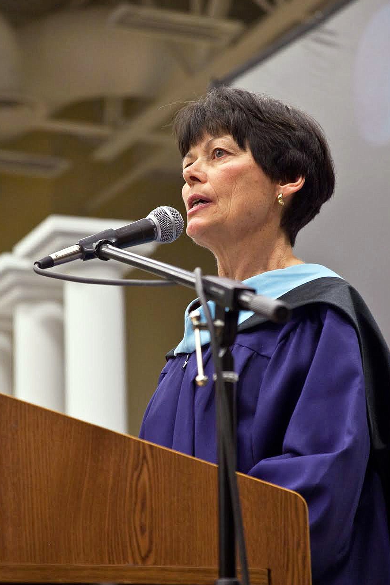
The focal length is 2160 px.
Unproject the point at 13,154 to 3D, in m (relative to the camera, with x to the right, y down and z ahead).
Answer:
(-1.50, -1.14, 17.91)

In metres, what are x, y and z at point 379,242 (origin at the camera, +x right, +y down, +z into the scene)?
(0.60, -0.16, 6.97)

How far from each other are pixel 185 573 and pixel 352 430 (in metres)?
0.73

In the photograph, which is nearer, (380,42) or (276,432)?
(276,432)

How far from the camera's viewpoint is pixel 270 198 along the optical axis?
4.22 meters

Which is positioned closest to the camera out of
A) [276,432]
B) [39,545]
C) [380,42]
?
[39,545]

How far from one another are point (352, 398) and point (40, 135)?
639 inches

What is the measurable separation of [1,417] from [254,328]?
4.19ft

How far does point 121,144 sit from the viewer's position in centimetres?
1784

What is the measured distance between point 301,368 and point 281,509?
76cm

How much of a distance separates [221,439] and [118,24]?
1087cm

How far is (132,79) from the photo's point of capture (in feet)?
49.8

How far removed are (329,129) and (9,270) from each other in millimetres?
2533

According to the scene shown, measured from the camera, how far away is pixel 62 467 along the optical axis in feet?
8.94

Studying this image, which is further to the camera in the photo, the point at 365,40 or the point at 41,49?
the point at 41,49

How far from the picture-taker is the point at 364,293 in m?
7.06

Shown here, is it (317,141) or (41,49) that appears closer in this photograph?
(317,141)

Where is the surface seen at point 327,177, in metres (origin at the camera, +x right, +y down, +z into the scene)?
(0.27, -0.23, 4.40)

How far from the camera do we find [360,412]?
3506 millimetres

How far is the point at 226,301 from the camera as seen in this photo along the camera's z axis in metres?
2.75

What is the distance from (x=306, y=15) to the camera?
14702 millimetres

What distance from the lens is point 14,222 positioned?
20.0 m

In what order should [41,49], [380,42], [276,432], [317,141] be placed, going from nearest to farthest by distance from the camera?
1. [276,432]
2. [317,141]
3. [380,42]
4. [41,49]
